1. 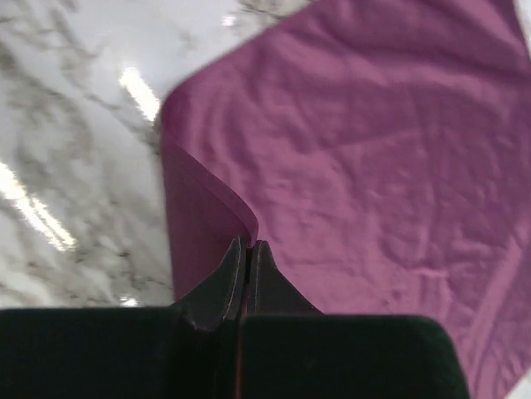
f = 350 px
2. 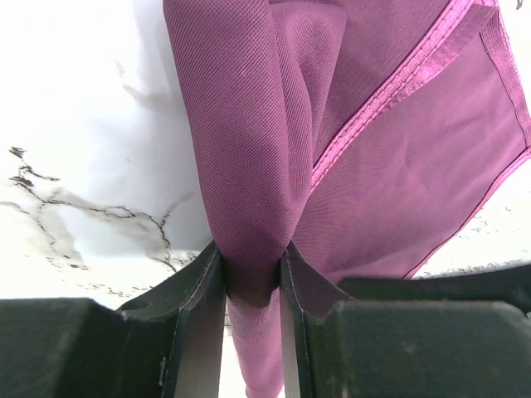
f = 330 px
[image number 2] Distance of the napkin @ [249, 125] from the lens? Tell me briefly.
The camera is 101 millimeters from the napkin @ [249, 125].
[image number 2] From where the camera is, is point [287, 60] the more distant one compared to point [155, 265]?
Nope.
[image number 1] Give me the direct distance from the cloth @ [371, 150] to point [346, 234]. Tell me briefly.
The distance is about 74 millimeters.
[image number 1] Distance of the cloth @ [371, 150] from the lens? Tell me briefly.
Close to 294 millimeters.
